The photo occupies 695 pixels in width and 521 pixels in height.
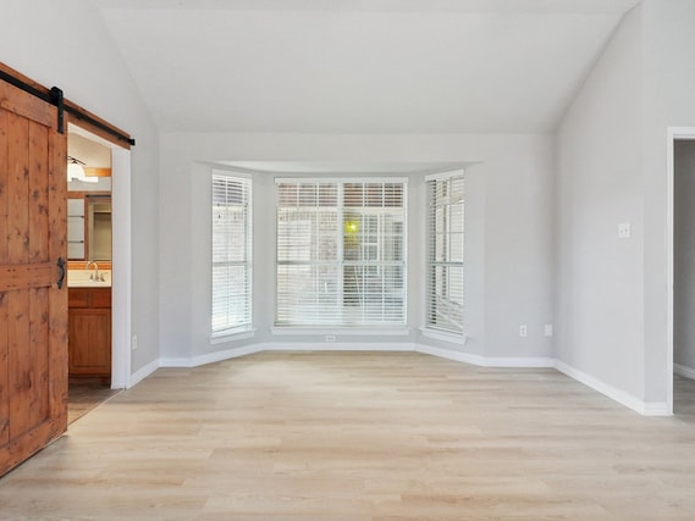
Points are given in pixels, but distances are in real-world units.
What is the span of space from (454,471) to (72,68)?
3.68 metres

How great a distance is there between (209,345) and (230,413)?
1691mm

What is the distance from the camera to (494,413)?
140 inches

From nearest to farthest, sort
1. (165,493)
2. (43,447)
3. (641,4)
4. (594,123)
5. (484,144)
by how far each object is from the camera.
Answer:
(165,493)
(43,447)
(641,4)
(594,123)
(484,144)

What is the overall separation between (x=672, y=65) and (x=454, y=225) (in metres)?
2.45

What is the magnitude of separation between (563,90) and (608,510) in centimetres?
366

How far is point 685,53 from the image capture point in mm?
3529

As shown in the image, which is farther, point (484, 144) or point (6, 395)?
point (484, 144)

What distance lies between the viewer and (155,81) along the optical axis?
4.30 meters

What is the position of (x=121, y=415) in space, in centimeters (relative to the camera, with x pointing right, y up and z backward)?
(-170, -116, -348)

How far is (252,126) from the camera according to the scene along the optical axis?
4.87 metres

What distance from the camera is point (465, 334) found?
204 inches

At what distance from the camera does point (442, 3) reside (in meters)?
3.71

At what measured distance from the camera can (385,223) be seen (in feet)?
19.2

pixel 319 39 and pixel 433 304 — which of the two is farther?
pixel 433 304

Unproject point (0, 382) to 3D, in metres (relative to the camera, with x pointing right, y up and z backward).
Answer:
(-1.87, -0.66, -2.50)

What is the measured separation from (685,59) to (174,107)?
4.39m

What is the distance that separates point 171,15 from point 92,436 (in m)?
3.23

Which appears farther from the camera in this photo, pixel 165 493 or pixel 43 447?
pixel 43 447

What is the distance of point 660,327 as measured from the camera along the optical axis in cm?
355

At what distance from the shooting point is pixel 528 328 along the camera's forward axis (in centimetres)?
502

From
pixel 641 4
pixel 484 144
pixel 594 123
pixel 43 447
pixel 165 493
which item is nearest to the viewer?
pixel 165 493

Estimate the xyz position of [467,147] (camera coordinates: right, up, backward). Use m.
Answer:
(1.28, 1.22, -5.03)
